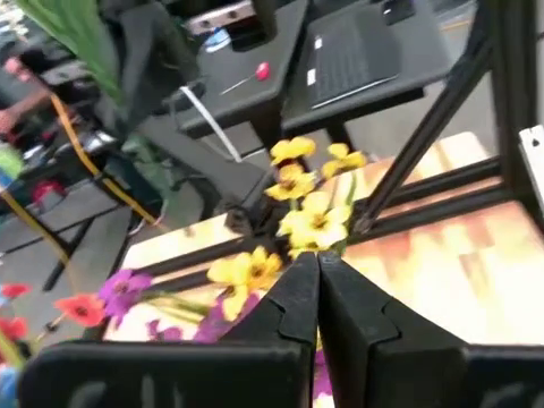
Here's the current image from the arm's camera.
**how far away is the point at (53, 278) from the camera in this shot
A: 7.638 metres B: 13.039 metres C: 4.474 metres D: 2.621 metres**
D

**At what distance from the camera does the point at (117, 229) appear?
A: 6.073 metres B: 2.723 metres C: 4.067 metres**
B

**Length of the straight line joining the point at (238, 75) and the point at (466, 67)?
A: 0.995 metres B: 1.685 metres C: 2.854 metres D: 0.587 metres**
D

**Checking: how far is the point at (419, 331) from my camera right now?
A: 0.129 metres B: 0.028 metres C: 0.061 metres D: 0.276 metres**
C

**What's the difference between how far the point at (247, 77) is and how far the point at (495, 229) is from the camera?
A: 0.363 metres B: 1.630 metres C: 0.599 metres D: 0.988 metres**
A

**Could you check which is nearer to the camera, the point at (238, 75) or the point at (466, 67)?
A: the point at (466, 67) B: the point at (238, 75)**
A

**Let me check the distance from the point at (247, 77) to the point at (495, 229).
A: 0.340 metres B: 0.592 metres**
B

**The point at (117, 229) is how far from the point at (419, 331)?
A: 0.679 metres B: 2.917 metres C: 1.407 metres D: 0.328 metres**
B

